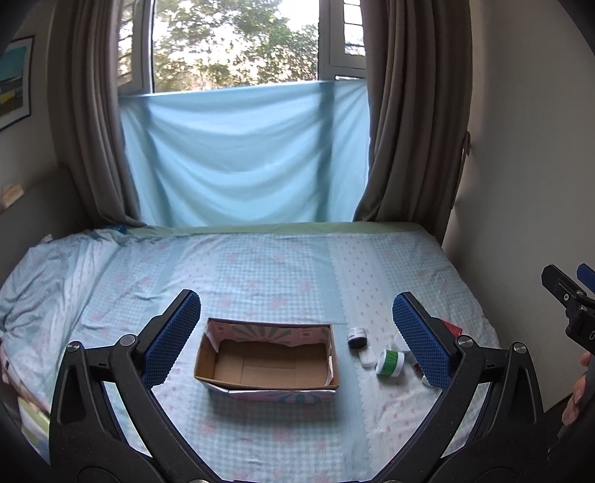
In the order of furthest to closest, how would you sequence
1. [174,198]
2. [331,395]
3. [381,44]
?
[174,198]
[381,44]
[331,395]

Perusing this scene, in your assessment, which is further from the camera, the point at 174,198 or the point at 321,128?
the point at 174,198

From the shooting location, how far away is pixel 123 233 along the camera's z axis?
92.2 centimetres

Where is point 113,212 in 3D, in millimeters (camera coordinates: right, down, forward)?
(-963, -78, 905)

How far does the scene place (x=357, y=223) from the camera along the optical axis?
1.009 meters

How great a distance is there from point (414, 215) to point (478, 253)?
39.1cm

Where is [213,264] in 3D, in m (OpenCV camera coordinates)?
(-0.316, 0.138, 0.805)

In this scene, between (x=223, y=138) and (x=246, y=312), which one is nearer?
(x=246, y=312)

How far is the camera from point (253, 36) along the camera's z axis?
763 millimetres

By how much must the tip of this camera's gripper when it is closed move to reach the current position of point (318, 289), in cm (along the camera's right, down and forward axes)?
(6.5, 16.6, 58.9)

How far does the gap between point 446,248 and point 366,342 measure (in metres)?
0.795

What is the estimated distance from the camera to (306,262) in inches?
32.23

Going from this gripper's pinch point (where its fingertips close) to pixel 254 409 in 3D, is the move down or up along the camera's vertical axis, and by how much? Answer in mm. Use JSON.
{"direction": "down", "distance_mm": 395}

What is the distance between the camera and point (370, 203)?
102.5 cm

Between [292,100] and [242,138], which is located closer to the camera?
[292,100]

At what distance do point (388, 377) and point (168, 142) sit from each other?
4.319ft

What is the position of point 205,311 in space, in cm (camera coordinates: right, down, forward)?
(-28.9, 26.3, 63.4)

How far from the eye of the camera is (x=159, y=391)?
1.299 ft

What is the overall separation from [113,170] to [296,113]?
940mm

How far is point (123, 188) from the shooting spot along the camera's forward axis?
946 millimetres

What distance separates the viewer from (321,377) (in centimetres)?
47.8

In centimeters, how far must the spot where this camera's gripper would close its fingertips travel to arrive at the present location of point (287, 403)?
48.0

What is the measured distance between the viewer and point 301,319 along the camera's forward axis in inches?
24.72

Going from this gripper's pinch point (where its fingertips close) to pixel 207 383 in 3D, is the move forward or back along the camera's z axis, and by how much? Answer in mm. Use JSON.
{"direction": "forward", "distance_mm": 246}

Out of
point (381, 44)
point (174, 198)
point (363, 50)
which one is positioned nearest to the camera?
point (381, 44)

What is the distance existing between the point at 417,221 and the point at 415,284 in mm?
475

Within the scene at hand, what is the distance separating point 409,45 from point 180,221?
145.3cm
